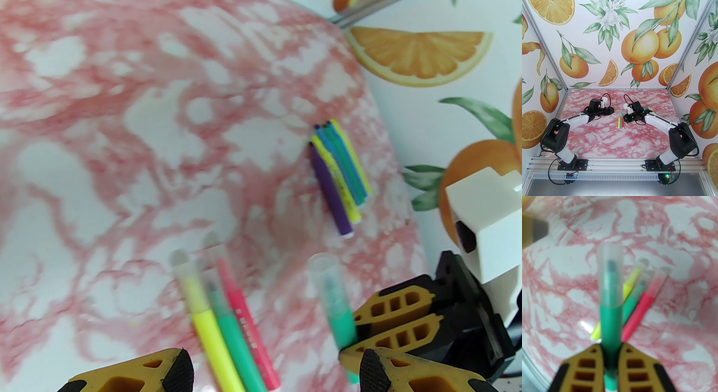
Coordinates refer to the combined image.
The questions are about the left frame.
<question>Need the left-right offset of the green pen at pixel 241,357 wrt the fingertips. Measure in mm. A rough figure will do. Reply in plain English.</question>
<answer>16 mm to the left, more or less.</answer>
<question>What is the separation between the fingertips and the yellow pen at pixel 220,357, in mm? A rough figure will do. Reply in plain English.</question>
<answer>About 129 mm straight-line.</answer>
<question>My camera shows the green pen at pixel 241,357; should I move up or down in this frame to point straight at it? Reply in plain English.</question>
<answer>Shift down, then it points at the green pen at pixel 241,357.</answer>
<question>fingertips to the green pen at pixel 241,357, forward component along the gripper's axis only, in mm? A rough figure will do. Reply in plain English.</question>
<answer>Estimated 81 mm.</answer>
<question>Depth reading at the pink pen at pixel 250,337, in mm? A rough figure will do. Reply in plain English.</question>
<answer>The pink pen at pixel 250,337 sits about 225 mm away.</answer>
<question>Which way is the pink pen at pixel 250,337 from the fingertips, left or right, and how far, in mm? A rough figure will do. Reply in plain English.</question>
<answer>9 mm to the left, roughly.</answer>
